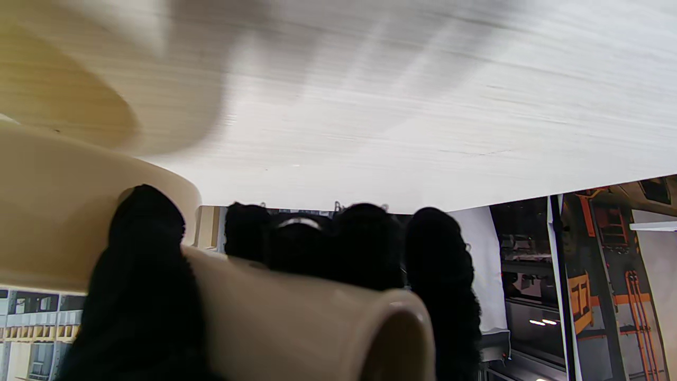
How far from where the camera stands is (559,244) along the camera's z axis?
96.6 centimetres

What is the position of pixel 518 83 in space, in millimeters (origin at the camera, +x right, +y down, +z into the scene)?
(94, -56, 141)

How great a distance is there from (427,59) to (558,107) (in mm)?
97

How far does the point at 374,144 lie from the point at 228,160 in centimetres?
14.3

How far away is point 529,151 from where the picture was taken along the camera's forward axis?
23.9 centimetres

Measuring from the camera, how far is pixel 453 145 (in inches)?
8.98

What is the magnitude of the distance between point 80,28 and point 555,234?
4.079 ft

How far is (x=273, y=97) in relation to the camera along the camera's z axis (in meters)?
0.160

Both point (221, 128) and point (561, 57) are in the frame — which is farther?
point (221, 128)

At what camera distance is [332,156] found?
26.2 cm

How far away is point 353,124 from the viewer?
19.3 centimetres

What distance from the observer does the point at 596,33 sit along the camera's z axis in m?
0.107

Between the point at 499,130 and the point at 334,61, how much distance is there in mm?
134

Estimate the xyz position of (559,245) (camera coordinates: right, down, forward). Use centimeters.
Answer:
(78.4, 16.6, 96.5)

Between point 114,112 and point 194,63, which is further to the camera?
point 114,112

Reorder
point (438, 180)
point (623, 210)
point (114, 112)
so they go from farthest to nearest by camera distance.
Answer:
point (623, 210) → point (438, 180) → point (114, 112)

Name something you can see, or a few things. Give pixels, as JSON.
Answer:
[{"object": "handle", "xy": [296, 323]}]

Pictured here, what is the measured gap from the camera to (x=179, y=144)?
0.782 ft
